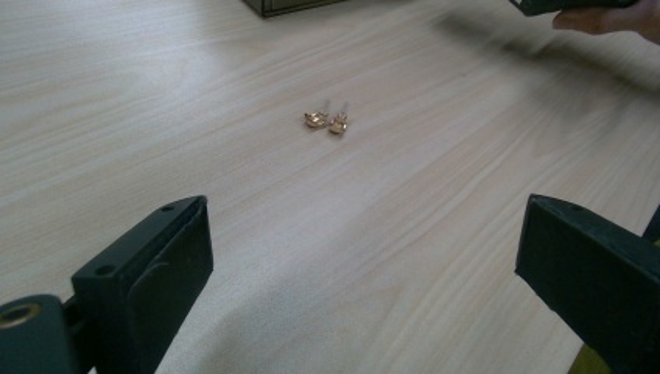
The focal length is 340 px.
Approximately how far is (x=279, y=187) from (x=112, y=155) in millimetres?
81

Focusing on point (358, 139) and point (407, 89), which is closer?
point (358, 139)

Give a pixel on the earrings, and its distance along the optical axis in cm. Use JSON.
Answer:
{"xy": [337, 127], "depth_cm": 19.2}

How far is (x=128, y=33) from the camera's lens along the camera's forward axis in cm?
21.2

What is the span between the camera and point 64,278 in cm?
12.6

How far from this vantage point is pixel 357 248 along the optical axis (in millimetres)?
155

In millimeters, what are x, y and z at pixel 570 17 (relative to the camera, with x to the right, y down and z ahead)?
(175, -124, 245)

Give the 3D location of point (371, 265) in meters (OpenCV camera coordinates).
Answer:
(0.018, 0.035, 0.152)

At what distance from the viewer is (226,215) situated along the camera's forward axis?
153mm

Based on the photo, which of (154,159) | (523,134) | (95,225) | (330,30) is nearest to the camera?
(95,225)

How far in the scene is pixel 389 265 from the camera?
0.503ft

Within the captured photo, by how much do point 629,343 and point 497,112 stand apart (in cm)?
20.1

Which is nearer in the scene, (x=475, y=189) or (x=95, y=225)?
(x=95, y=225)

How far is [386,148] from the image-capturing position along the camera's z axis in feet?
0.64

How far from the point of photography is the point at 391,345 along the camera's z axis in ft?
0.44

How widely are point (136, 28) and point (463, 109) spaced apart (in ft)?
0.73

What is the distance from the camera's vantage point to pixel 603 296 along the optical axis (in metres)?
0.07

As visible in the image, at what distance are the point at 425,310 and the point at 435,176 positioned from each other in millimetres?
76
